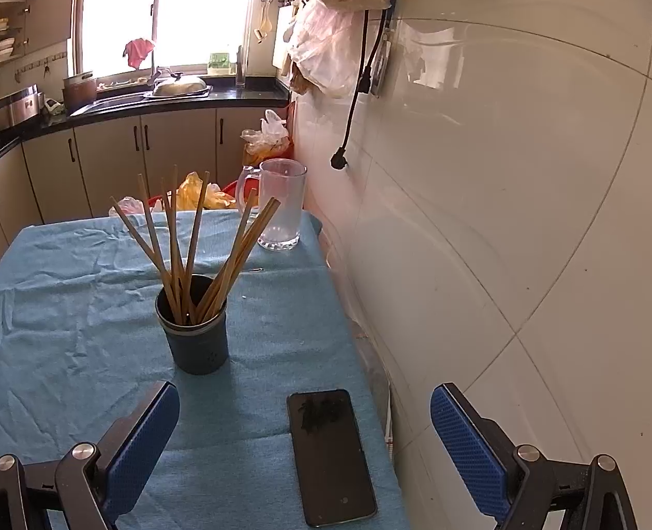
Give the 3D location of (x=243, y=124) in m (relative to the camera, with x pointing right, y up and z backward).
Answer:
(-0.379, 0.676, -1.377)

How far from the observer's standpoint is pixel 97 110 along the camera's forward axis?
1.163m

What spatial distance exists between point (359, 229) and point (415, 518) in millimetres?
618

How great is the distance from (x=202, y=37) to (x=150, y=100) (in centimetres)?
64.0

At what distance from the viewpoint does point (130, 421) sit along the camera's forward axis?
73 millimetres

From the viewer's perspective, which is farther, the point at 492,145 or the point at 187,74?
the point at 187,74

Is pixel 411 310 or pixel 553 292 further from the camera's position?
pixel 411 310

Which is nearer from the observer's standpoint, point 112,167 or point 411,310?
point 411,310

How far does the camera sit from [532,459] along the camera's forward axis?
0.200 ft

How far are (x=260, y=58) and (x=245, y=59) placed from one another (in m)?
0.088

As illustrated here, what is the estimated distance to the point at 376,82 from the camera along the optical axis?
0.549 metres

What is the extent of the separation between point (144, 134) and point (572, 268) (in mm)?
1614

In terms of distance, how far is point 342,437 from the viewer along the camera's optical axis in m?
0.324

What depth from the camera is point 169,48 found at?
1440 mm

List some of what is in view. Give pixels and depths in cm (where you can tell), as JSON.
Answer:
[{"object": "glossy black phone", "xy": [330, 454], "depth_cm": 30.7}, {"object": "clear glass mug", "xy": [285, 208]}, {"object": "matt dark plastic holder", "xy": [196, 340], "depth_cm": 31.3}]

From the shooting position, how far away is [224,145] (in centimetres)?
141.8

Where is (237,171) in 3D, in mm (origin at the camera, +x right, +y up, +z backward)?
(-440, 481, -1530)

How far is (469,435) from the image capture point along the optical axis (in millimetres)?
79
